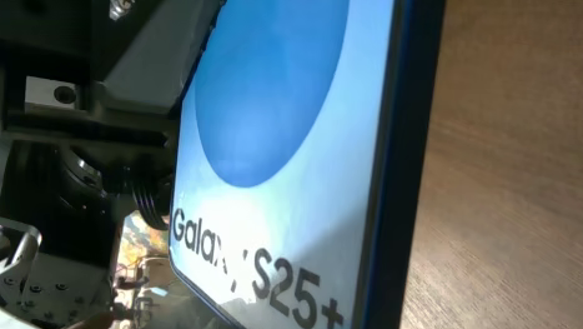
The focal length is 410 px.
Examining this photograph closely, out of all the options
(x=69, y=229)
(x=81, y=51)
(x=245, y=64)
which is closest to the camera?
(x=245, y=64)

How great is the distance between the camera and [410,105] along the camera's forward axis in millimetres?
55

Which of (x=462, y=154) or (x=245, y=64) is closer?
(x=245, y=64)

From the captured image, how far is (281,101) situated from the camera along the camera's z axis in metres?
0.073

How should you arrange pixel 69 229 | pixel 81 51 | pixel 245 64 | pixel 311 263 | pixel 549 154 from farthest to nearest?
pixel 549 154 > pixel 69 229 > pixel 81 51 > pixel 245 64 > pixel 311 263

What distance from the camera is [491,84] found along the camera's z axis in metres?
0.360

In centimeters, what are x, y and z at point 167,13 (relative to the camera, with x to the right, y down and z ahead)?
(-2.7, -3.3, 8.8)

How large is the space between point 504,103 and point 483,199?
0.256 ft

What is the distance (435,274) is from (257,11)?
336 millimetres

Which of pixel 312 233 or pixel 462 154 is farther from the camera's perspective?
pixel 462 154

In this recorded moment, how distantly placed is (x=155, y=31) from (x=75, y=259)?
0.482ft

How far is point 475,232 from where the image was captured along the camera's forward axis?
338 mm

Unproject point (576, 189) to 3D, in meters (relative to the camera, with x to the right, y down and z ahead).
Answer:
(0.180, 0.016, 0.277)

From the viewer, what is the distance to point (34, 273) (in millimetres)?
190

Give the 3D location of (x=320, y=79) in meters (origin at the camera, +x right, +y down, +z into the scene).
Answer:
(0.004, -0.013, 0.064)

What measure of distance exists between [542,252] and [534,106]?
106 millimetres

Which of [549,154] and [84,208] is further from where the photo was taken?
[549,154]

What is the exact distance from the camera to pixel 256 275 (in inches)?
2.96

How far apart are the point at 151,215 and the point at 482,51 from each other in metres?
0.330

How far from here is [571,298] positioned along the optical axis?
263mm

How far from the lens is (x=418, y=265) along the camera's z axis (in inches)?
15.07

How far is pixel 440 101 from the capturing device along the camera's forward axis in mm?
410

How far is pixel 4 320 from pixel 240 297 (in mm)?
214
